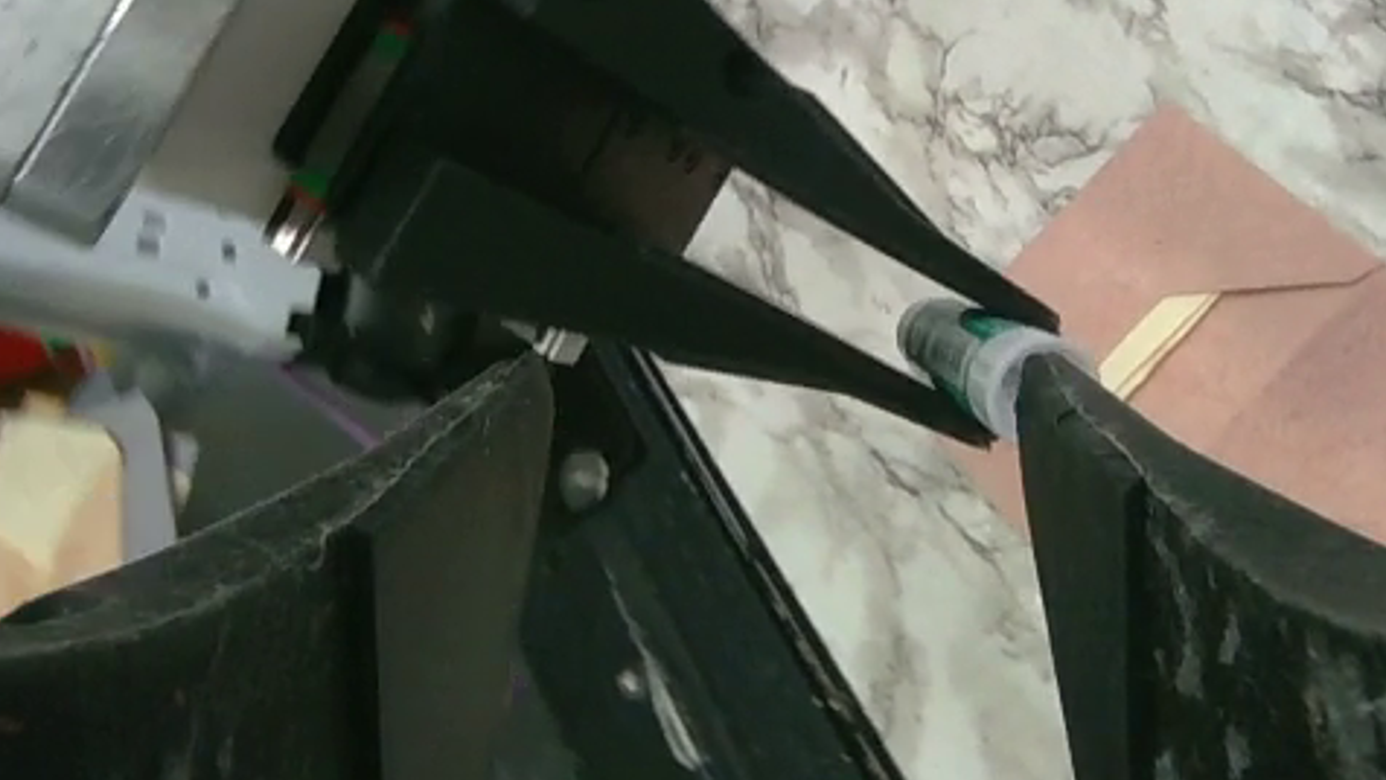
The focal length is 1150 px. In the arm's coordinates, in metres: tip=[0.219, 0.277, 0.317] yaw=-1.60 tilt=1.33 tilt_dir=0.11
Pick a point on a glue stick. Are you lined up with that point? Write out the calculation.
Glue stick: pixel (973, 353)
Spot straight below the gripper: (1268, 600)
Gap right in the picture ≈ 0.002 m
Gap up in the picture ≈ 0.019 m
Picture right, in the arm's axes = (cos(yaw), sin(yaw)) = (cos(-1.60), sin(-1.60)) = (-0.029, -1.000)
Picture up, in the arm's axes = (-sin(yaw), cos(yaw)) = (1.000, -0.029)
Move = gap right × picture right + gap up × picture up = 0.002 × (-0.029, -1.000) + 0.019 × (1.000, -0.029) = (0.019, -0.003) m
Target = tip + move = (0.219, 0.277) + (0.019, -0.003) = (0.238, 0.274) m
Distance to move = √(0.019² + (-0.003)²) = 0.019 m
Lined up (within 0.02 m)? 0.019 < 0.02, so yes
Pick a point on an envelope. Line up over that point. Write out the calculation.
Envelope: pixel (1244, 324)
Spot straight below the gripper: (1268, 600)
Gap right in the picture ≈ 0.007 m (measured parallel to the ground, though from here the point appears left of the landing spot)
Gap up in the picture ≈ 0.097 m
Picture right, in the arm's axes = (cos(yaw), sin(yaw)) = (cos(-1.60), sin(-1.60)) = (-0.029, -1.000)
Picture up, in the arm's axes = (-sin(yaw), cos(yaw)) = (1.000, -0.029)
Move = gap right × picture right + gap up × picture up = 0.007 × (-0.029, -1.000) + 0.097 × (1.000, -0.029) = (0.097, -0.010) m
Target = tip + move = (0.219, 0.277) + (0.097, -0.010) = (0.316, 0.267) m
Distance to move = √(0.097² + (-0.010)²) = 0.098 m
Already lined up (within 0.02 m)? 0.098 ≥ 0.02, so no
